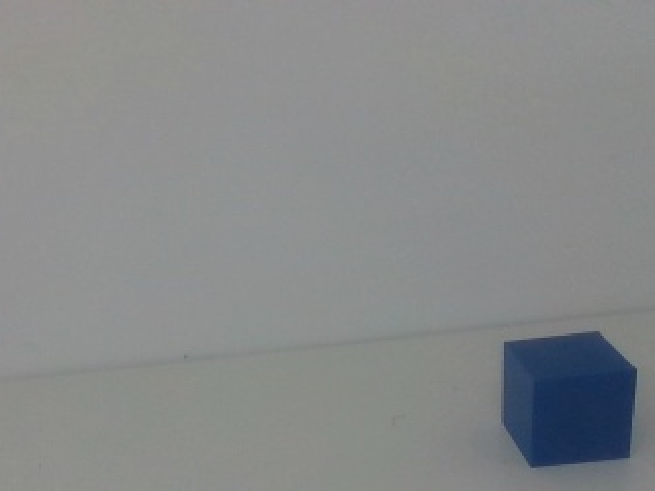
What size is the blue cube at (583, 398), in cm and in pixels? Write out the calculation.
Real span ≈ 6.5 cm
Edge pixels: (504, 398), (633, 398)
Span in pixels = 633 - 504 = 129 px
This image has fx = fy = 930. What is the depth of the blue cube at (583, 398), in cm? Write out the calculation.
Distance from the camera = focal length * real span / span in pixels = 930 * 6.5 / 129 = 46.9 cm
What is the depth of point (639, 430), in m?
0.504
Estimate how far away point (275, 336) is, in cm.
64.5
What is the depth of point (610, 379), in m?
0.457
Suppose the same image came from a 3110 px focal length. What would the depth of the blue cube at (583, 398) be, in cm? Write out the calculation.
Distance from the camera = focal length * real span / span in pixels = 3110 * 6.5 / 129 = 156.7 cm
